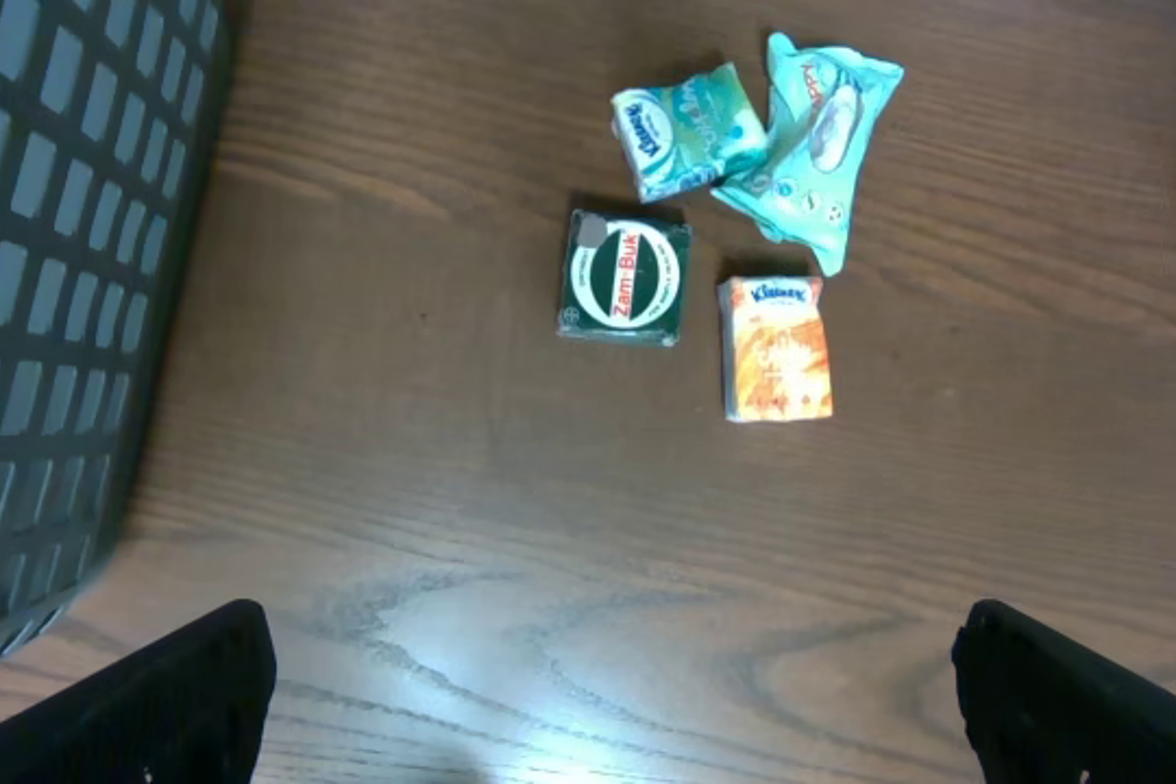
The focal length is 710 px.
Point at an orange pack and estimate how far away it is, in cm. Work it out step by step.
Location: (774, 336)
Endpoints: (771, 277), (780, 418)
Apparent size = √((780 - 771)² + (418 - 277)²) = 141 px
Physical size ≈ 7.2 cm
Depth = focal length × physical size / apparent size = 710 × 7.2 / 141 = 36.3 cm
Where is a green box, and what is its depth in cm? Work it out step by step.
Location: (630, 251)
Endpoints: (616, 340), (632, 219)
Apparent size = √((632 - 616)² + (340 - 219)²) = 122 px
Physical size ≈ 6.2 cm
Depth = focal length × physical size / apparent size = 710 × 6.2 / 122 = 36.1 cm
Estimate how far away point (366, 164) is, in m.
0.38
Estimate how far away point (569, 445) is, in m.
0.38
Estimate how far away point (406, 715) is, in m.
0.36
